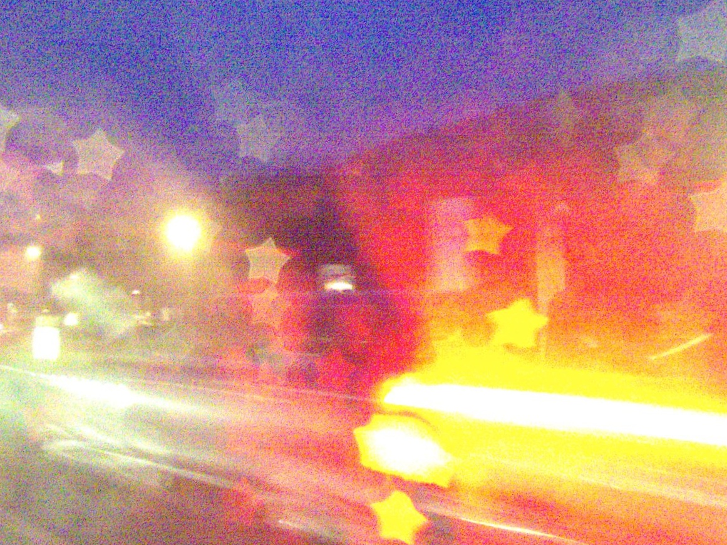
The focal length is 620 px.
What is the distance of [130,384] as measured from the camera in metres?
10.2

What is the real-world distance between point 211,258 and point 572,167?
47.7 meters

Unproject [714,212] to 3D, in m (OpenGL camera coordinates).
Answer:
(40.40, 6.74, -77.23)

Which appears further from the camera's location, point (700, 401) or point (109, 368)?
point (109, 368)

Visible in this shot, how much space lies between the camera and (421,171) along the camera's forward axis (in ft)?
145

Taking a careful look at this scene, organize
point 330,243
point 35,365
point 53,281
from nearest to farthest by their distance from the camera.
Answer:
point 35,365 < point 330,243 < point 53,281

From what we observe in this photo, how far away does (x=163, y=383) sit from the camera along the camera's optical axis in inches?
412

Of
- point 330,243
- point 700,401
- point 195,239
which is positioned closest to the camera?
point 700,401

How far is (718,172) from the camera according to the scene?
76.0 meters

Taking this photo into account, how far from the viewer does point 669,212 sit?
74.9 m

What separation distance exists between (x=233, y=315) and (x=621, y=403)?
29.1 metres

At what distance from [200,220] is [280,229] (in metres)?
7.98

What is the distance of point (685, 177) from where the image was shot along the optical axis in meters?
74.1

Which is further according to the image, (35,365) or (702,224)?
(702,224)

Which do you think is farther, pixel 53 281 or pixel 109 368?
pixel 53 281

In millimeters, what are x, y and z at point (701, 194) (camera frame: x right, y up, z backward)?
(36866, 8267, -73067)

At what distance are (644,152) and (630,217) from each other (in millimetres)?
7742

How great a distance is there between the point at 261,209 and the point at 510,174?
106 feet

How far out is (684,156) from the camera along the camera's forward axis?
240ft

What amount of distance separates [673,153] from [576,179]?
10.2 m

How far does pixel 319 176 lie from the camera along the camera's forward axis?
60628 mm

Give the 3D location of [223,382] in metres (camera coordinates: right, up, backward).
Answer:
(-2.50, -1.89, -10.86)

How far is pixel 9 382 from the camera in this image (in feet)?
36.4
